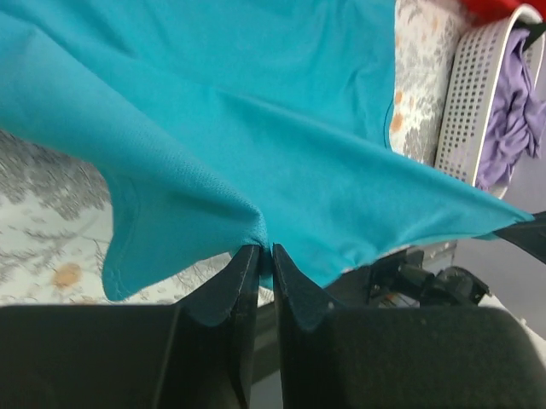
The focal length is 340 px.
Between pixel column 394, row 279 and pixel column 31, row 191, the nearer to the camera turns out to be pixel column 31, row 191.
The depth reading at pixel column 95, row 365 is 3.0 centimeters.
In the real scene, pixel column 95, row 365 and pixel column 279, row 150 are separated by 31.8 centimeters, point to point.
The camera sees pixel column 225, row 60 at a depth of 31.3 centimeters.
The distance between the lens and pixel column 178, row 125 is 28.8 centimeters.
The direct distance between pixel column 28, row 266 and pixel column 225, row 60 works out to 24.0 centimeters.
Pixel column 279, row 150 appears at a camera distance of 33.8 centimeters.
